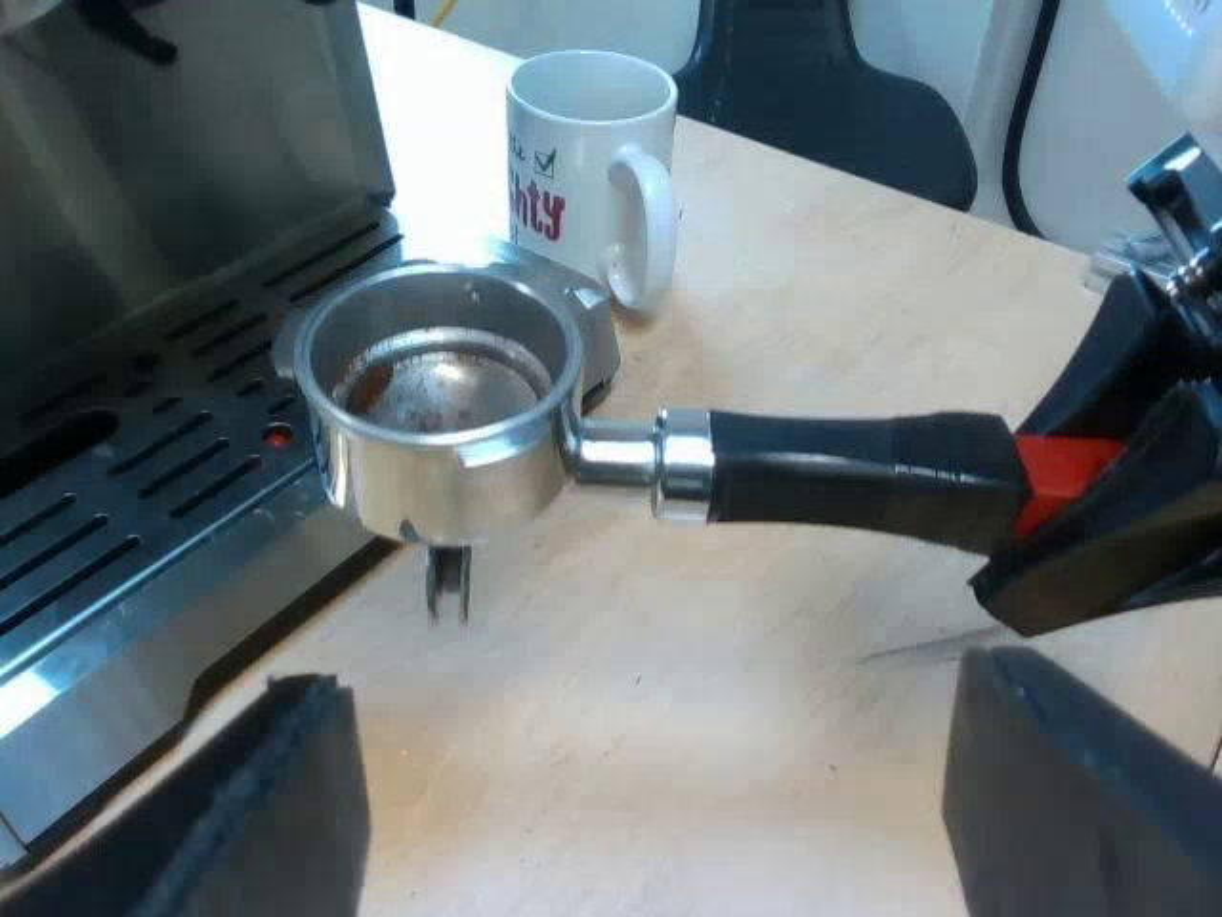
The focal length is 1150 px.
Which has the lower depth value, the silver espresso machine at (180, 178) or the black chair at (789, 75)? The silver espresso machine
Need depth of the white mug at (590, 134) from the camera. 52.1 centimetres
